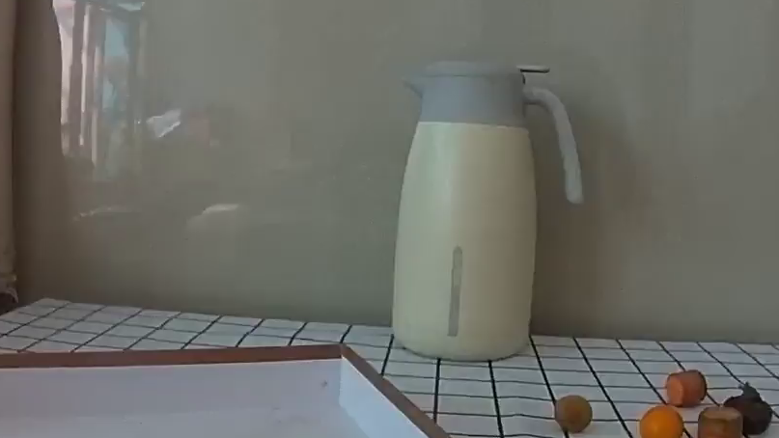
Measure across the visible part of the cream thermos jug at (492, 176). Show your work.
Real size ≈ 26.8 cm
Edge pixels: (478, 359), (501, 66)
Apparent size = √((501 - 478)² + (359 - 66)²) = 294 px
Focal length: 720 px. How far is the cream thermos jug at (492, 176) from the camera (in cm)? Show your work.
Depth = focal length · real size / apparent size = 720 · 26.8 / 294 = 65.6 cm
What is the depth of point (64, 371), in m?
0.454
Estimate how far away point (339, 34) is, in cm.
75.6
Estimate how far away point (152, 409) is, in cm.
48.0
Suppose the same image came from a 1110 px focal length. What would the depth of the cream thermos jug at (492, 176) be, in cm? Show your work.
Depth = focal length · real size / apparent size = 1110 · 26.8 / 294 = 101.2 cm
